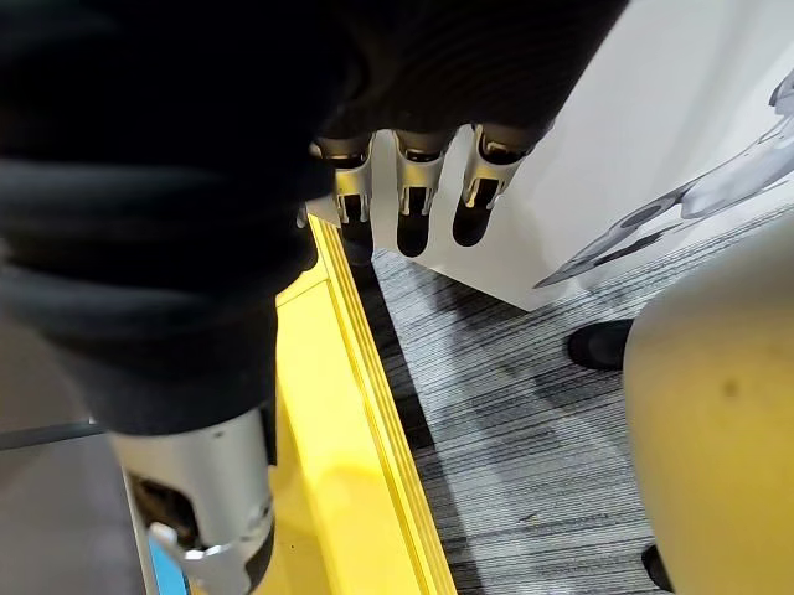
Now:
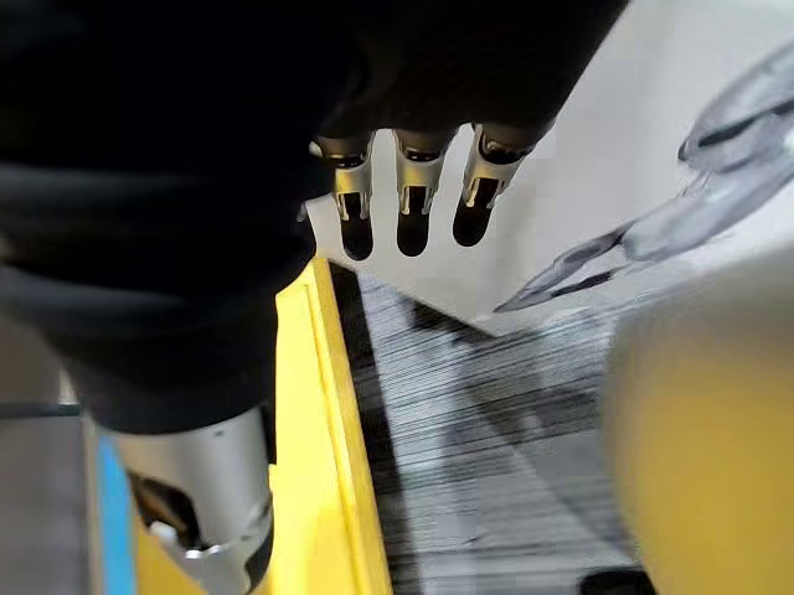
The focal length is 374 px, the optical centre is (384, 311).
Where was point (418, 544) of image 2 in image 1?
[468, 528]
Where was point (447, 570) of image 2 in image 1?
[501, 551]
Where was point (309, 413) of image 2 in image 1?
[347, 411]
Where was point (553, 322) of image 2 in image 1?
[588, 290]
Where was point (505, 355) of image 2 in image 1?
[539, 330]
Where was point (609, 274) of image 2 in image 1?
[658, 235]
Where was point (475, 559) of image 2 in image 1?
[530, 537]
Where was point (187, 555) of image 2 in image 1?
on the gripper
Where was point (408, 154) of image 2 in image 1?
on the gripper
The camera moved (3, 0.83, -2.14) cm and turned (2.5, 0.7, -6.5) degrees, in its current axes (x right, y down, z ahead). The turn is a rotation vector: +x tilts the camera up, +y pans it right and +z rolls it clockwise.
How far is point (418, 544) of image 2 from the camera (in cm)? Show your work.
In image 1: (468, 528)
Lens distortion: small
With the camera's turn undone = (468, 528) rotated by (-2.5, -0.7, 6.5) degrees = (439, 558)
Parallax in x = 439 - 418 = 21 px
Pixels from centre = 439 - 384 = 55 px
Depth = (focal length * move right - pixels from centre * move ahead) / parallax = (374 * 3 - 55 * (-2.14)) / 21 = (1122 - (-117.7)) / 21 = 1239.7 / 21 = 59.0 cm
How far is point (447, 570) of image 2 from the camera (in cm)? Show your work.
In image 1: (501, 551)
Lens distortion: small
With the camera's turn undone = (501, 551) rotated by (-2.5, -0.7, 6.5) degrees = (470, 586)
Parallax in x = 470 - 447 = 23 px
Pixels from centre = 470 - 384 = 86 px
Depth = (focal length * move right - pixels from centre * move ahead) / parallax = (374 * 3 - 86 * (-2.14)) / 23 = (1122 - (-184.04)) / 23 = 1306.04 / 23 = 56.8 cm
